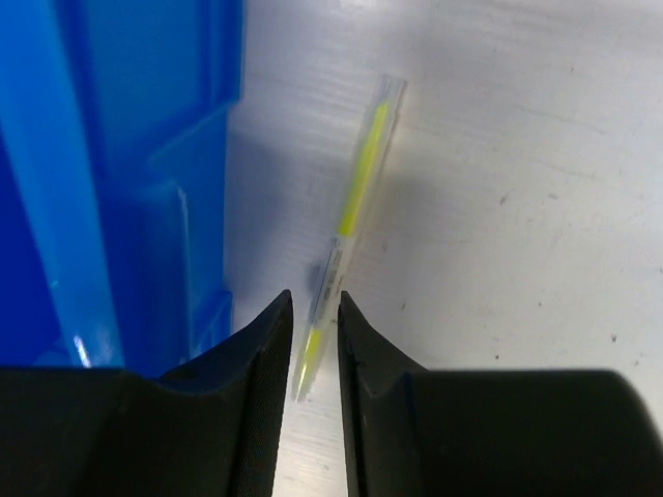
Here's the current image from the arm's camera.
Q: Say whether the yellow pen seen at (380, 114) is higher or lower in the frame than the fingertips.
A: higher
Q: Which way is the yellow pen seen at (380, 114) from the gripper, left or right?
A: right
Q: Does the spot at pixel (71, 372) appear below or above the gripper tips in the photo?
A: below
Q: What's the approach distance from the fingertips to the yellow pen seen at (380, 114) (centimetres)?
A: 3.2
